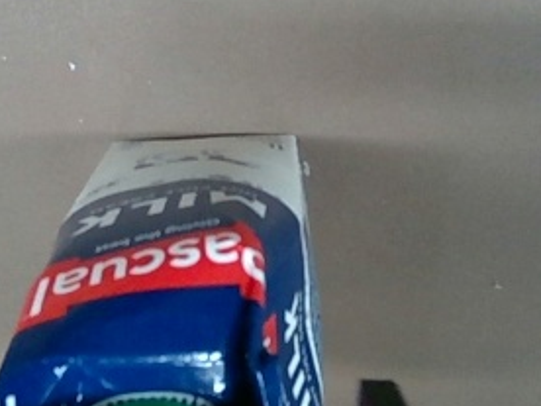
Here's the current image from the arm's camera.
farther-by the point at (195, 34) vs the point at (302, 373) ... 12.8 cm
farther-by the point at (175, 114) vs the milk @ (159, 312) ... 16.4 cm
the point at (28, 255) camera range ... 32.0 cm
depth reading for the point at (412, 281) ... 32.9 cm
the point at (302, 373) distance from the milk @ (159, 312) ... 4.2 cm
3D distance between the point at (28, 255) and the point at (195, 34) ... 11.9 cm
